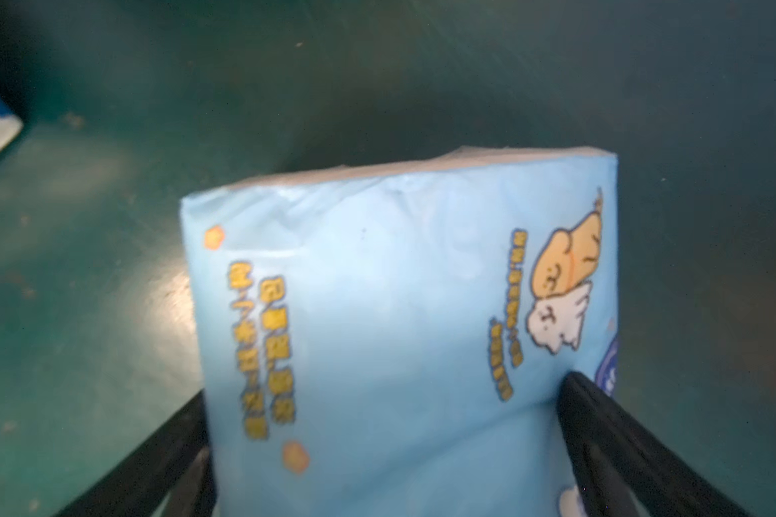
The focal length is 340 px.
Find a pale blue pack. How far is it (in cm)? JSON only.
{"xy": [404, 295], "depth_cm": 6.7}
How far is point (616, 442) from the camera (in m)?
0.065
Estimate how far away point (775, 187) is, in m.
0.129
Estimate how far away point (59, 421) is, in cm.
12.9
